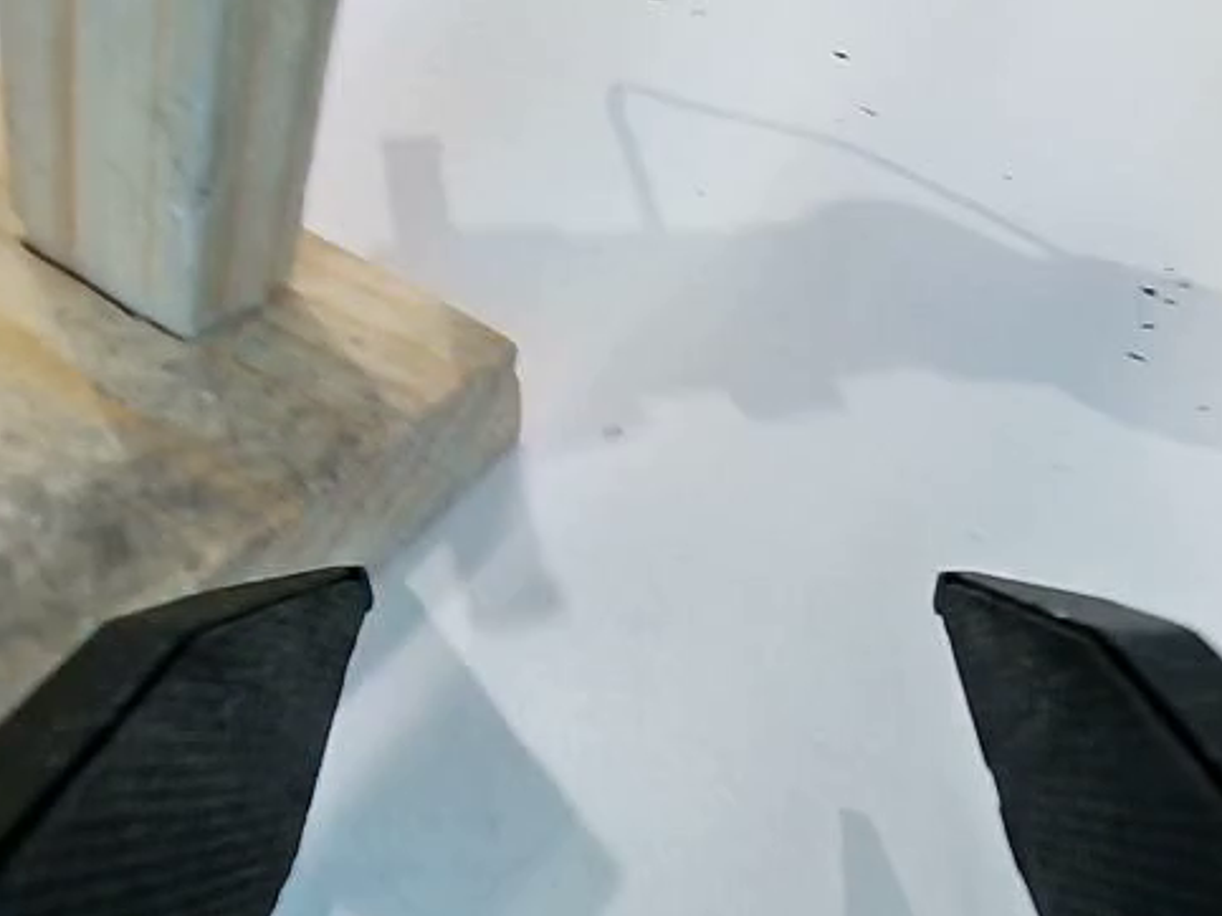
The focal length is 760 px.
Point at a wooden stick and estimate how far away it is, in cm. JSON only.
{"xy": [163, 1], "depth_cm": 9.6}
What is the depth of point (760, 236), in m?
0.208
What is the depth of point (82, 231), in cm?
12.3
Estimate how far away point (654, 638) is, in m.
0.131
